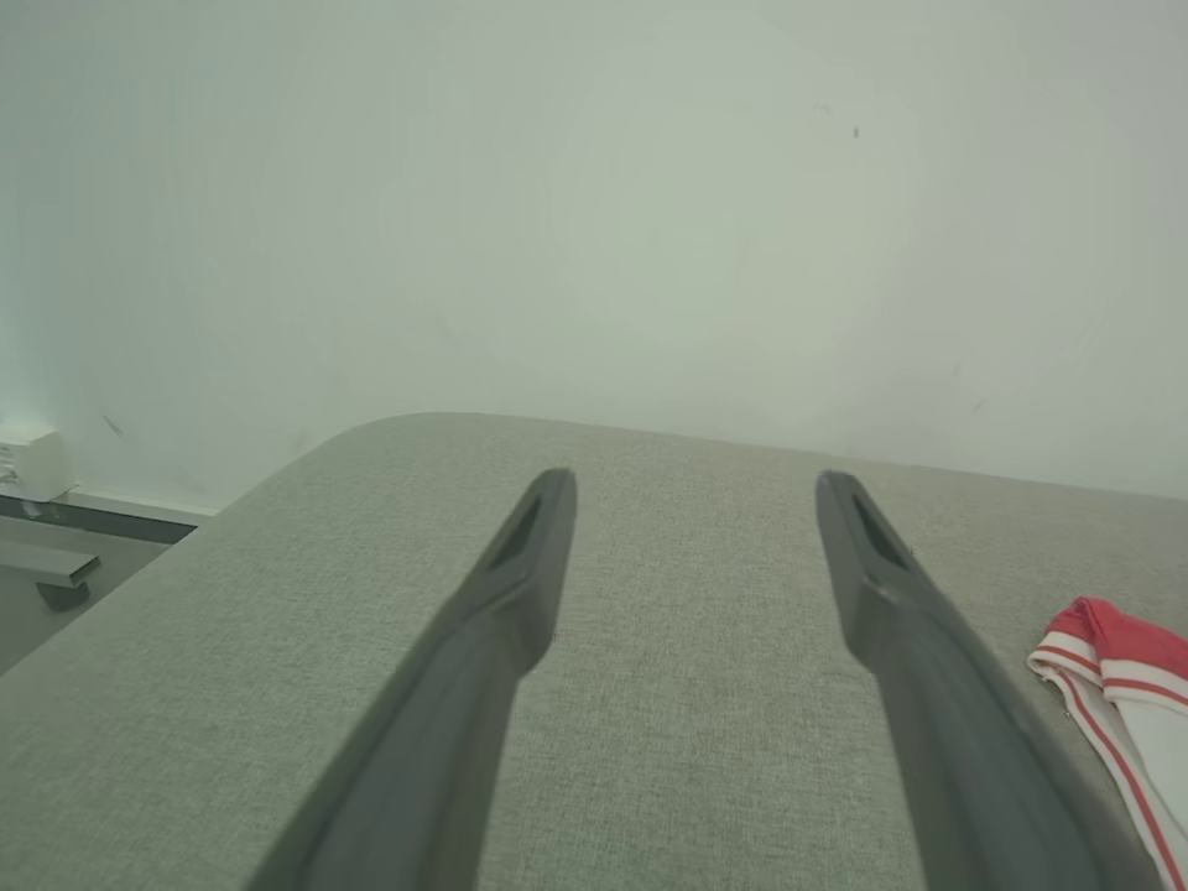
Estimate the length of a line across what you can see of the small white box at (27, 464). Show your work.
Real size ~ 11.7 cm
Opposite edges: (13, 420), (40, 501)
Size in pixels = sqrt((40 - 13)**2 + (501 - 420)**2) = 85 px
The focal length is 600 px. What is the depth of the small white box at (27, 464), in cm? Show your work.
Distance = focal length * real size / size in pixels = 600 * 11.7 / 85 = 82.6 cm
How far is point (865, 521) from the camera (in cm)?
9.5
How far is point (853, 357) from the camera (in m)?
0.63
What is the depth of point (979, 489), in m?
0.44
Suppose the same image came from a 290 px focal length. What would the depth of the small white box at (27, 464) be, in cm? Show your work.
Distance = focal length * real size / size in pixels = 290 * 11.7 / 85 = 39.9 cm
